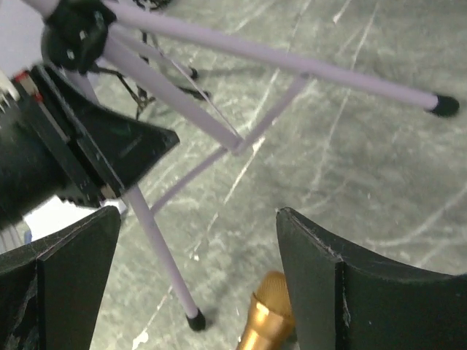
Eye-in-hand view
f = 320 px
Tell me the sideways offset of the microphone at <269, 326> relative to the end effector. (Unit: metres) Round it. right by 0.06 m
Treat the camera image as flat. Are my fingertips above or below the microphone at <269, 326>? above
